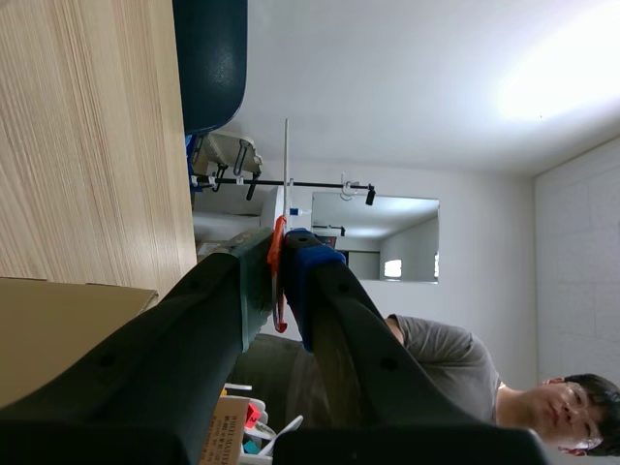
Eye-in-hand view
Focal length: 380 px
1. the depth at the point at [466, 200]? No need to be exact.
about 258 cm
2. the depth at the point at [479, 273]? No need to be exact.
about 254 cm
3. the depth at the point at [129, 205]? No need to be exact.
about 37 cm
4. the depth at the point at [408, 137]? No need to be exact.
about 212 cm
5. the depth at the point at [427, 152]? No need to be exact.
about 231 cm
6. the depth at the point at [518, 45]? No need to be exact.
about 133 cm
